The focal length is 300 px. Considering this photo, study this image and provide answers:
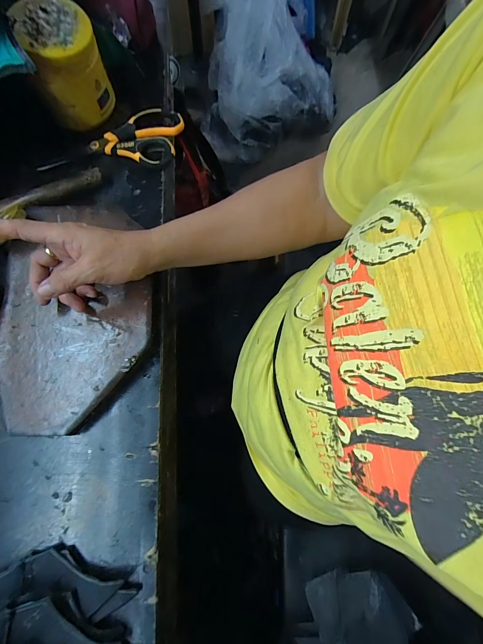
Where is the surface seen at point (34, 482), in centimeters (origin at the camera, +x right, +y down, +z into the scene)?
(-21.8, 17.0, 29.8)

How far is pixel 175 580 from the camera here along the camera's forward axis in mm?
844

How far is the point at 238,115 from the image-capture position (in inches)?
48.04

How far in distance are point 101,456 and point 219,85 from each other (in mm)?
1399

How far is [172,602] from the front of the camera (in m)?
0.809

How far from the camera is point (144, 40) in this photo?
46.6cm

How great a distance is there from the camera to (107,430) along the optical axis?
31.8cm

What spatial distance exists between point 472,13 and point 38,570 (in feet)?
1.701

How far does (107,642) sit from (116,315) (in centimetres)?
30.7

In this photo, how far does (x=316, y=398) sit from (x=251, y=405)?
4.11 inches

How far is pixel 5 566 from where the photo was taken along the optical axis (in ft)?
0.896

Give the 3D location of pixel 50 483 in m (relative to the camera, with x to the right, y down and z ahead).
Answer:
(-0.200, 0.170, 0.298)

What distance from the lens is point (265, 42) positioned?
1198 mm

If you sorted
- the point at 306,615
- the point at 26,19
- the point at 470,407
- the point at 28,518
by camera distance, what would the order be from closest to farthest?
the point at 470,407 → the point at 28,518 → the point at 26,19 → the point at 306,615

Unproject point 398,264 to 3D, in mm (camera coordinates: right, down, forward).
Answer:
(95, -33, 194)

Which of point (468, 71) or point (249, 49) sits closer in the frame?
point (468, 71)

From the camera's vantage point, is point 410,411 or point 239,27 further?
point 239,27

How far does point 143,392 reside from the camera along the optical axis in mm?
331

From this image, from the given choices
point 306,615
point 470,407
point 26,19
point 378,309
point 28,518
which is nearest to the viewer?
point 470,407

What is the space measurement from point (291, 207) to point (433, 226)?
0.561ft

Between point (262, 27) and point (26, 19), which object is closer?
point (26, 19)

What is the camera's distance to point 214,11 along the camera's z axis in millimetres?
1220

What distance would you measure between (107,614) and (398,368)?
1.096 feet
